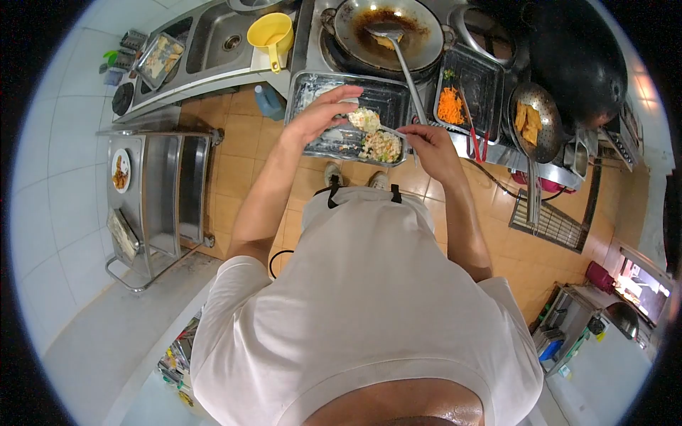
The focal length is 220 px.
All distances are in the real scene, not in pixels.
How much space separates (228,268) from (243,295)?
70 millimetres

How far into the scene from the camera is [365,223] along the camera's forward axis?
326mm

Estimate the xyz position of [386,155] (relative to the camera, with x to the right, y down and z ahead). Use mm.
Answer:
(113, -186, 585)

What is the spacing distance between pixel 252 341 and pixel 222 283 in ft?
0.457

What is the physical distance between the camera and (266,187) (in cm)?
36.2

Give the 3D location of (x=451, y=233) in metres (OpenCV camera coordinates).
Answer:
(0.198, 0.021, 0.378)

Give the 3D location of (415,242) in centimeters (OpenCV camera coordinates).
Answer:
(10.2, 3.0, 30.8)

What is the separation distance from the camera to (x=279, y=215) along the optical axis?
1.299 ft

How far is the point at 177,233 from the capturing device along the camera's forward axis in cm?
103.6

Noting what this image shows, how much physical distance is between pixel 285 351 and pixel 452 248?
35.5cm

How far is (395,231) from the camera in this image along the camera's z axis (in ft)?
1.037

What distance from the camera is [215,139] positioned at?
121.0 cm

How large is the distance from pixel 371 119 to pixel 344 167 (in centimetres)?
108.1

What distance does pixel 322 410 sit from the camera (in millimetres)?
116

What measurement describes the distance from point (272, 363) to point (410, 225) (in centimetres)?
29.6

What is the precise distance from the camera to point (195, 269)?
1.402 metres

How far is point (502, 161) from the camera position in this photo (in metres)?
0.606
